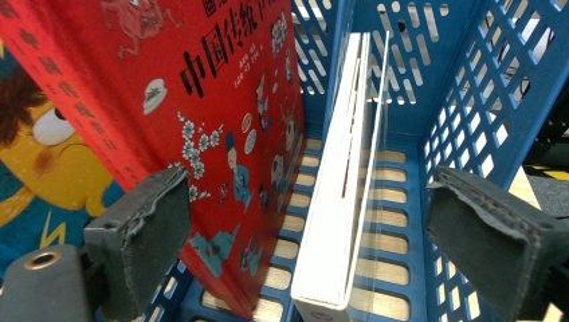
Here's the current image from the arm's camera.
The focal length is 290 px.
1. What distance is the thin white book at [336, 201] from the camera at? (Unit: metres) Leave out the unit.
0.100
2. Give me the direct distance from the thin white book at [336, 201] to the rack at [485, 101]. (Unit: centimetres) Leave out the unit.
12.5
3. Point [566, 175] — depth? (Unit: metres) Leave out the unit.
1.016
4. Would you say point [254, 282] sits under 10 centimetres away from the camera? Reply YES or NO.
NO.
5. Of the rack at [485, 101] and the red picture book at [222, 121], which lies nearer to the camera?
red picture book
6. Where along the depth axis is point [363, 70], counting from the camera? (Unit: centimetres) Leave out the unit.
15.7
